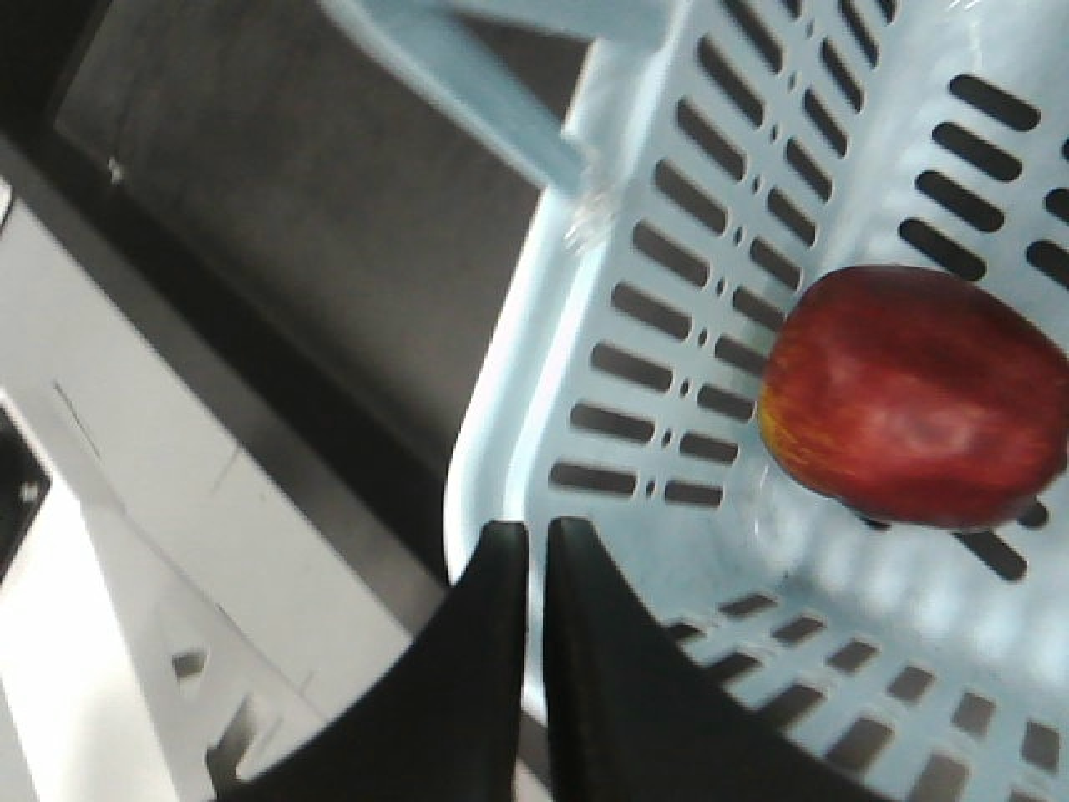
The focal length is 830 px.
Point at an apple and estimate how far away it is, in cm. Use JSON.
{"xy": [911, 396], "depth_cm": 21.2}
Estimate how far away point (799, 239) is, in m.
0.266
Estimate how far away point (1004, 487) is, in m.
0.211
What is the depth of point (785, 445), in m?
0.246
